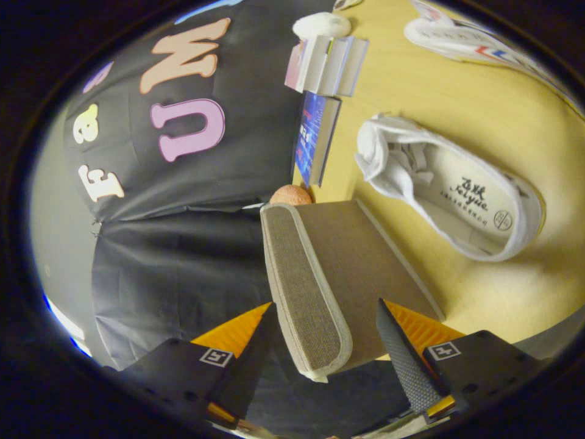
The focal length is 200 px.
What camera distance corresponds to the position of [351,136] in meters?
0.344

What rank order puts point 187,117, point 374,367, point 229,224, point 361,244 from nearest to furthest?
point 361,244 < point 374,367 < point 187,117 < point 229,224

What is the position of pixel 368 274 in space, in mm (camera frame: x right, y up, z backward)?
(89, -76, -217)

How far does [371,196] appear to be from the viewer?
0.312 m

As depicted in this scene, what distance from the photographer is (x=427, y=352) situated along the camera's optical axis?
5.2 centimetres

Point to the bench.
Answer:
[451, 91]

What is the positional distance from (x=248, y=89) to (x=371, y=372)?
4.265 feet

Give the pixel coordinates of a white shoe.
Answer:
[451,189]

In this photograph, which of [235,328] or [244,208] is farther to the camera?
[244,208]

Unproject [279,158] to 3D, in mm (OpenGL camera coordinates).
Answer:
(-69, 324, -889)

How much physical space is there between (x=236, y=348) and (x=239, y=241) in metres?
0.873

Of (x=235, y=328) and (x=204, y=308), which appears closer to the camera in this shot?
(x=235, y=328)

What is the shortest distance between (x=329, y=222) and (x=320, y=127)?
0.265 meters

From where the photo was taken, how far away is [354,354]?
0.448ft

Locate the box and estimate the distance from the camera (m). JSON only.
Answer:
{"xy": [329, 280], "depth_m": 0.209}

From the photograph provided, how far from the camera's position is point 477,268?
12.8 cm

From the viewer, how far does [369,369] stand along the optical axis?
49.4 cm

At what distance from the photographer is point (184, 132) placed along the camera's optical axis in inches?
26.63

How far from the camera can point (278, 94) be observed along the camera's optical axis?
650 mm

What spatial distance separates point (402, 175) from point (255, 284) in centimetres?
77.0
